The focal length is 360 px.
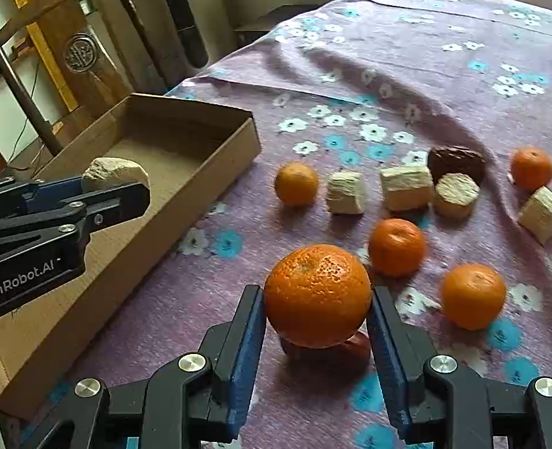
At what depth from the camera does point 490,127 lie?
26.0 cm

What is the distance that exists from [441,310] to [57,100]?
2210mm

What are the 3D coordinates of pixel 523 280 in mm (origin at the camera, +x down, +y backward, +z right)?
(36, -173, 146)

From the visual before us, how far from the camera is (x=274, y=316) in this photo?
0.354ft

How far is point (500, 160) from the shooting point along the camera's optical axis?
0.717 ft

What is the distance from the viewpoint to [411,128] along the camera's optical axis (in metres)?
0.287

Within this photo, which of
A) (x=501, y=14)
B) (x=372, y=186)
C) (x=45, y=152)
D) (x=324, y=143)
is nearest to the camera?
(x=372, y=186)

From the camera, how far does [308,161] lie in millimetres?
293

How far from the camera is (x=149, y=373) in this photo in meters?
0.201

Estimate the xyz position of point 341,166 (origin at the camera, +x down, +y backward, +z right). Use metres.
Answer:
(-0.046, -0.279, 0.052)

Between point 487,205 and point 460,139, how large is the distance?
64 millimetres

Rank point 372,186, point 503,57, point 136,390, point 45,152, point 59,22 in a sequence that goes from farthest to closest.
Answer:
point 45,152, point 59,22, point 503,57, point 372,186, point 136,390

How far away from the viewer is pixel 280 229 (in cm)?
25.1

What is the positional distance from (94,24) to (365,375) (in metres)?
2.078

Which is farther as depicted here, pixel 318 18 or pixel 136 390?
pixel 318 18

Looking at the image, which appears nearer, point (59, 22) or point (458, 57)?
point (458, 57)

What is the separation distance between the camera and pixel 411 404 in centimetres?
6.5

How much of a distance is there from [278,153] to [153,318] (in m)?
0.174

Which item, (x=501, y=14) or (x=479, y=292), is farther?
(x=501, y=14)

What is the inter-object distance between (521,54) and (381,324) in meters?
0.437

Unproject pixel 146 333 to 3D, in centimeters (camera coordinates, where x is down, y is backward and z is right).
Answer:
(7.4, -22.2, -8.8)

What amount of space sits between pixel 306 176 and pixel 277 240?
4.8 centimetres

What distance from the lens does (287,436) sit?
159 mm
